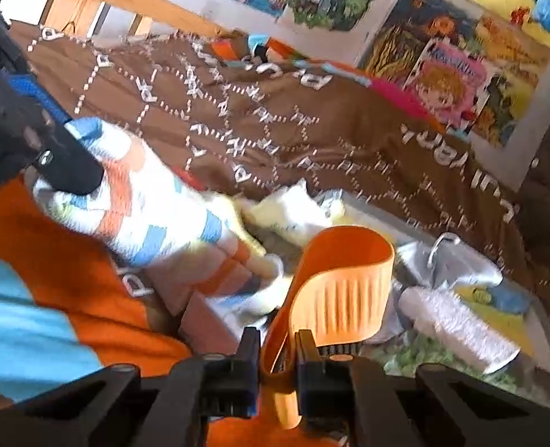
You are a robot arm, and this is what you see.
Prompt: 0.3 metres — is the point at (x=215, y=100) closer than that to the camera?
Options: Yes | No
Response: No

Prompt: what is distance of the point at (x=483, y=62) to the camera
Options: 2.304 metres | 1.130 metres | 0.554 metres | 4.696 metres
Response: 1.130 metres

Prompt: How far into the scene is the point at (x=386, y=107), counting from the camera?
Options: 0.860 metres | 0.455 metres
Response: 0.860 metres

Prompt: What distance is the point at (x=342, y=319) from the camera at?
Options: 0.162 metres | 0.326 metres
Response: 0.162 metres

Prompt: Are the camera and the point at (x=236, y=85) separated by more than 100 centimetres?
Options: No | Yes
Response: No

